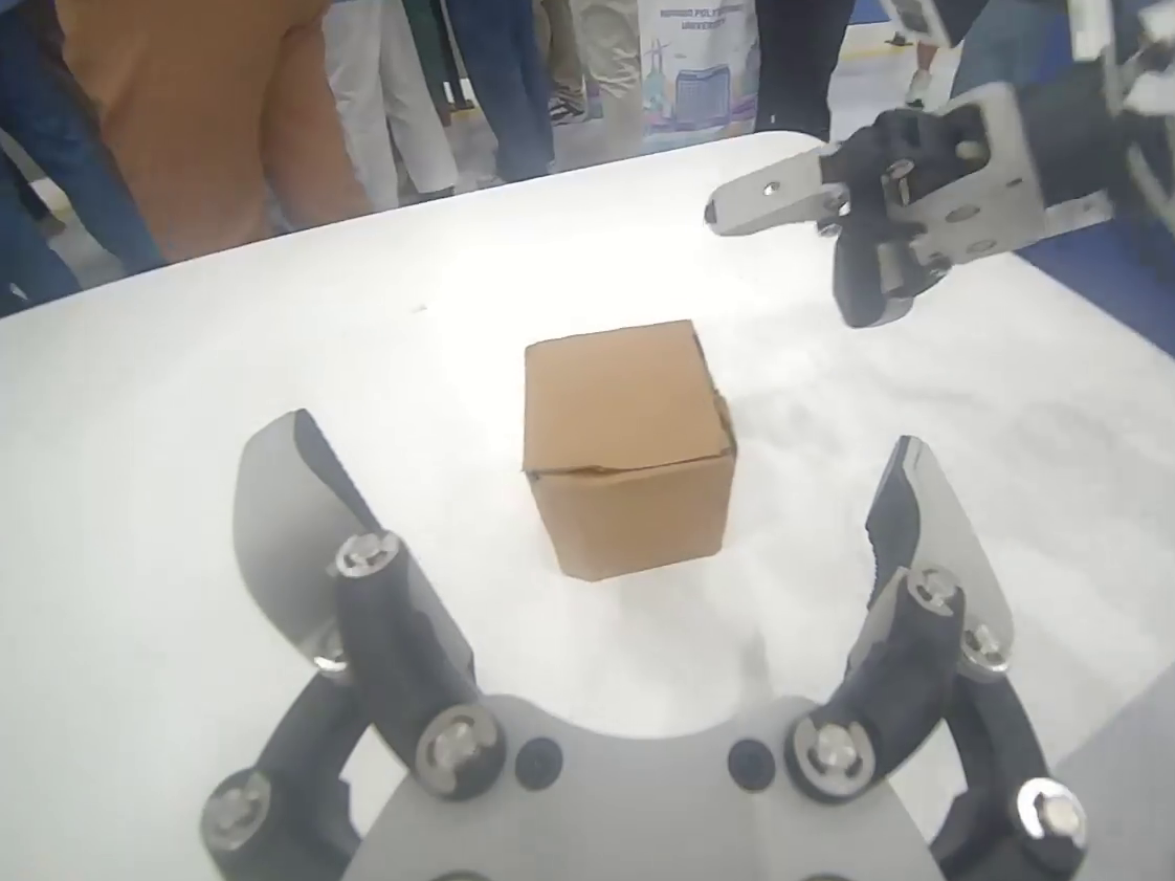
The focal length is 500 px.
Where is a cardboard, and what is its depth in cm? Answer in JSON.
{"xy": [630, 445], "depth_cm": 19.4}
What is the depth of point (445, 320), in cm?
38.3
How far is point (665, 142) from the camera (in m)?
1.15
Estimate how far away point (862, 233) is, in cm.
19.2
